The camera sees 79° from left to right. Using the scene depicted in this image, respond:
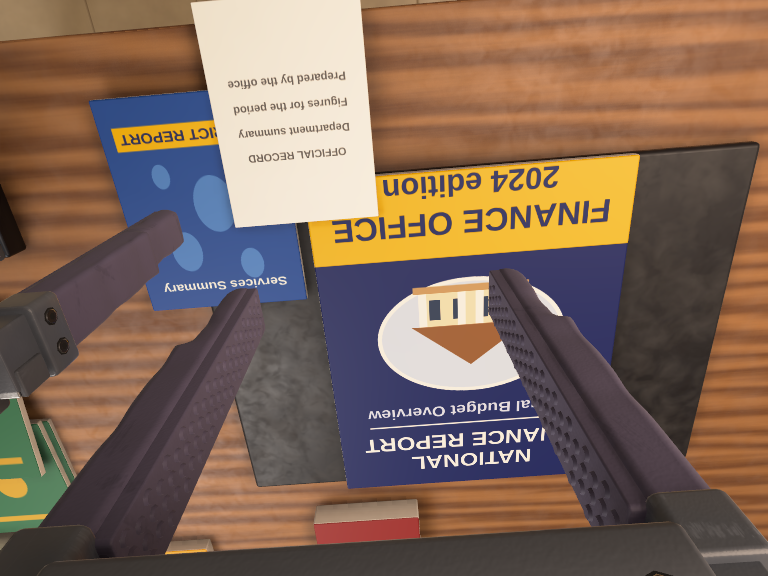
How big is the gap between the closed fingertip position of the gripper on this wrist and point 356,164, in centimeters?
54.9

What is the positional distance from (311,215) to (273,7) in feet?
0.91

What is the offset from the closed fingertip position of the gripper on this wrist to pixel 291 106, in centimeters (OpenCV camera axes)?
(-12.6, -25.8, 48.7)

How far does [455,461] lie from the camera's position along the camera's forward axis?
3.021 ft

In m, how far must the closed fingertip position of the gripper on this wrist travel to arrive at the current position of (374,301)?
0.61

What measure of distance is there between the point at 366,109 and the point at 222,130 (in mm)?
206

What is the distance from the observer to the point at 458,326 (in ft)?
2.62

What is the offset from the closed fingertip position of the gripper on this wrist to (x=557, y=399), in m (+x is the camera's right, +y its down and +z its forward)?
(0.041, 0.020, -0.066)

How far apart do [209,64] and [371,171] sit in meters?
0.26

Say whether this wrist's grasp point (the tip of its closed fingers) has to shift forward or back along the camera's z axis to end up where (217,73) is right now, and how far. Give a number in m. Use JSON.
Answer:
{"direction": "forward", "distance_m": 0.471}

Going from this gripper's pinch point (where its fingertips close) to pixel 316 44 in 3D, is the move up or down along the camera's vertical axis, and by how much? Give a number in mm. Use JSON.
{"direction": "up", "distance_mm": 330}

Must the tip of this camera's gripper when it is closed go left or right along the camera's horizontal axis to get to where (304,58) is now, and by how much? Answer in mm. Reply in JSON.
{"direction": "left", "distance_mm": 104}

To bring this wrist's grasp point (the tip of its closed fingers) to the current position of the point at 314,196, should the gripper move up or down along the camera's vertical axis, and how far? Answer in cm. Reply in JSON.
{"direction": "up", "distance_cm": 14.1}

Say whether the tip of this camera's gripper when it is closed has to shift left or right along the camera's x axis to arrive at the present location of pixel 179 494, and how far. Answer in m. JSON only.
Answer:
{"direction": "left", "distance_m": 0.039}

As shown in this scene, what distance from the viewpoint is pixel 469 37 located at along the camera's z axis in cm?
65.7

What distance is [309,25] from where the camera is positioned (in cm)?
61.9

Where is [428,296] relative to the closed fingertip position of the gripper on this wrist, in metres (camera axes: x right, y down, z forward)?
(0.077, 0.010, 0.607)

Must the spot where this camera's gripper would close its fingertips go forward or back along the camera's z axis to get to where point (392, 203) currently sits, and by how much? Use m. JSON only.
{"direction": "forward", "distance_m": 0.543}

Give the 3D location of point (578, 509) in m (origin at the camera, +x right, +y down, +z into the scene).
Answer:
(0.429, 0.488, 1.034)

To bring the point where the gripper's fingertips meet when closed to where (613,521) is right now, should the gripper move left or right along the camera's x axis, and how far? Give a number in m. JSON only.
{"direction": "right", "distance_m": 0.041}
